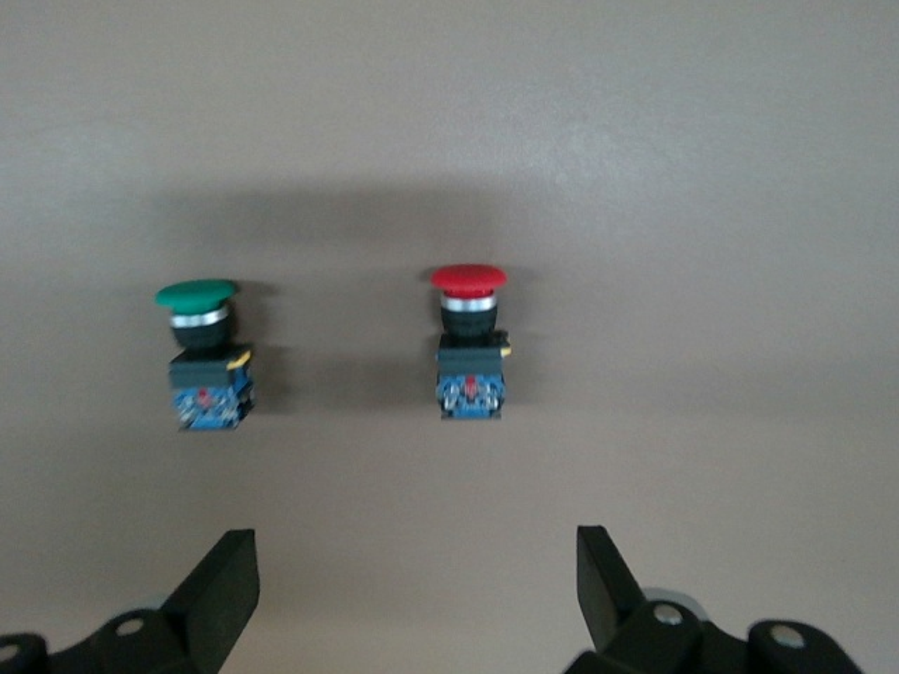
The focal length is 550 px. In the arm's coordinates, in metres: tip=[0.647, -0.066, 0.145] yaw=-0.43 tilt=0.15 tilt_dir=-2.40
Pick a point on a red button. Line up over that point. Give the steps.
Red button: pixel (469, 344)
Spot straight below the gripper: (443, 391)
Error right in the picture ≈ 0.013 m
Error up in the picture ≈ 0.025 m
Picture right, in the arm's axes = (cos(yaw), sin(yaw)) = (cos(-0.43), sin(-0.43)) = (0.909, -0.417)
Picture up, in the arm's axes = (-sin(yaw), cos(yaw)) = (0.417, 0.909)
Move = error right × picture right + error up × picture up = 0.013 × (0.909, -0.417) + 0.025 × (0.417, 0.909) = (0.022, 0.017) m
Goal = tip + move = (0.647, -0.066) + (0.022, 0.017) = (0.669, -0.049) m
Distance to move = √(0.022² + 0.017²) = 0.028 m
Already lined up (within 0.02 m)? 0.028 ≥ 0.02, so no
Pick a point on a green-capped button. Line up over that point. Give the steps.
Green-capped button: pixel (201, 353)
Spot straight below the gripper: (443, 391)
Error right in the picture ≈ -0.135 m
Error up in the picture ≈ 0.018 m
Picture right, in the arm's axes = (cos(yaw), sin(yaw)) = (cos(-0.43), sin(-0.43)) = (0.909, -0.417)
Picture up, in the arm's axes = (-sin(yaw), cos(yaw)) = (0.417, 0.909)
Move = error right × picture right + error up × picture up = -0.135 × (0.909, -0.417) + 0.018 × (0.417, 0.909) = (-0.115, 0.073) m
Goal = tip + move = (0.647, -0.066) + (-0.115, 0.073) = (0.532, 0.007) m
Distance to move = √((-0.115)² + 0.073²) = 0.136 m
Already lined up (within 0.02 m)? 0.136 ≥ 0.02, so no
